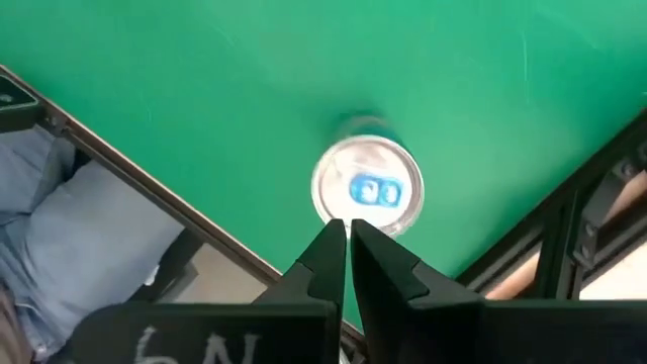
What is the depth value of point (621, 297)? It's 285 mm away.
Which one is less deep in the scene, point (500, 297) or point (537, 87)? Point (537, 87).
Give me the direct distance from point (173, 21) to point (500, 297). It comes to 376 mm.
